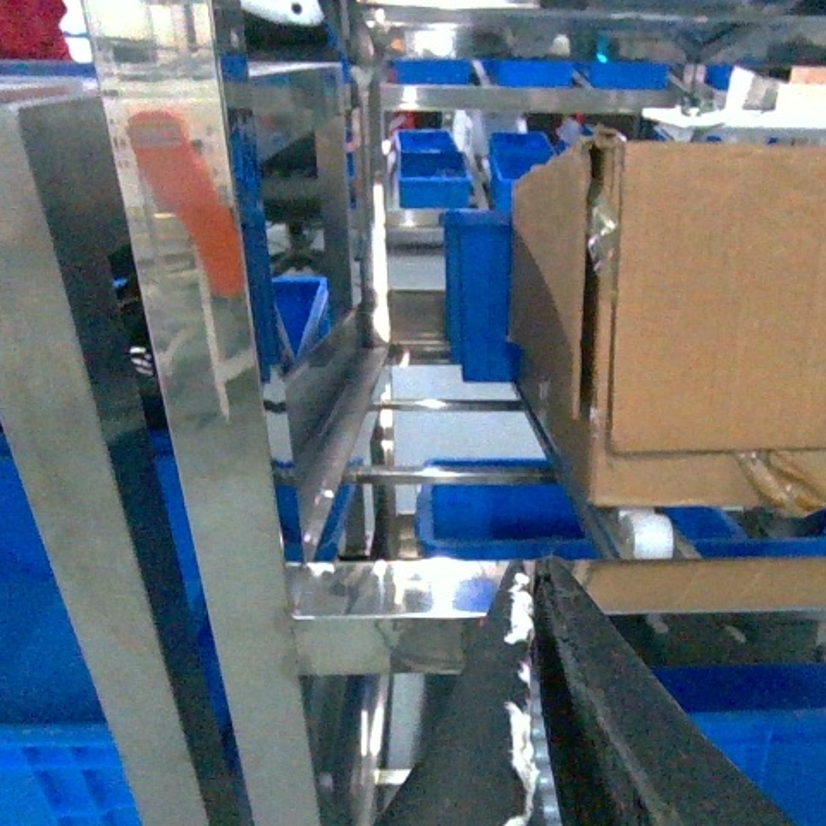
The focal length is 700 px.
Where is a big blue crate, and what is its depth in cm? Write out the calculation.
Position in the image: (475, 233)
Opposite edges: (476, 210), (480, 380)
Span in pixels = sqrt((480 - 476)**2 + (380 - 210)**2) = 170 px
Actual span ~ 18.5 cm
Distance = focal length * actual span / span in pixels = 700 * 18.5 / 170 = 76.2 cm
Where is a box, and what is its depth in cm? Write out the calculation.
Position in the image: (782, 317)
Opposite edges: (758, 147), (758, 503)
Span in pixels = 503 - 147 = 356 px
Actual span ~ 18.2 cm
Distance = focal length * actual span / span in pixels = 700 * 18.2 / 356 = 35.8 cm
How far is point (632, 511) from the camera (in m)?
0.40
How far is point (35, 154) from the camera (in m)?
0.21
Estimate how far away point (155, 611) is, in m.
0.30
